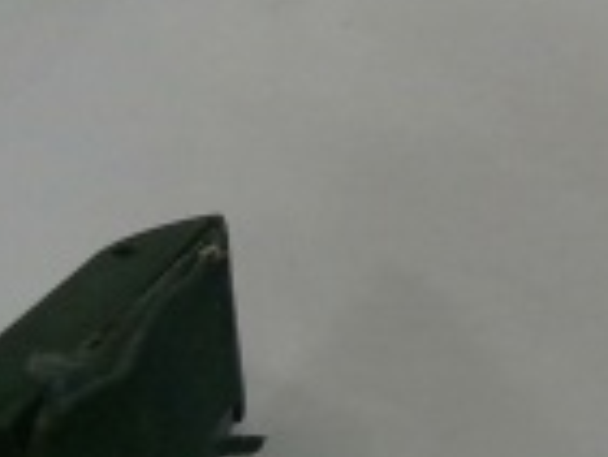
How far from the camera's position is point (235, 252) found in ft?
0.411

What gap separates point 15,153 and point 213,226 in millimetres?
58

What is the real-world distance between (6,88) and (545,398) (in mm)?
91

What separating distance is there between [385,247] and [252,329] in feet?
0.062

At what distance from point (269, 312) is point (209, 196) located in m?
0.020

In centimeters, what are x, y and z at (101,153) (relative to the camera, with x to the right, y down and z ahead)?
(-2.6, -1.0, 13.9)

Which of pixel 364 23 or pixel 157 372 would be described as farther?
pixel 364 23

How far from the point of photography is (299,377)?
0.114 meters

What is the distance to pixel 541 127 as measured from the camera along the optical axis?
123 mm

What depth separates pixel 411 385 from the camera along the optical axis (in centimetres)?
11.0

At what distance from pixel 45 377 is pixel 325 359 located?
1.87 inches

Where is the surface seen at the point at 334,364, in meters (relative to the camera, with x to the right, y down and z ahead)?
(0.004, 0.016, 0.114)

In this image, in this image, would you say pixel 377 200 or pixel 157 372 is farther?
pixel 377 200

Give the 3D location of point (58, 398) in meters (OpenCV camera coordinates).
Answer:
(-0.016, 0.012, 0.070)

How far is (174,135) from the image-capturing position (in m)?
0.137

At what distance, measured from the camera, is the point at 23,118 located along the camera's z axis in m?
0.145

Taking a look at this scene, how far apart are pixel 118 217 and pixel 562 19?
0.067 meters

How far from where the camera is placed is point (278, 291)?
12.1 centimetres

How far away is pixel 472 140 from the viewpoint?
12.5 cm

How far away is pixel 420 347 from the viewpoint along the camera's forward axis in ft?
0.367
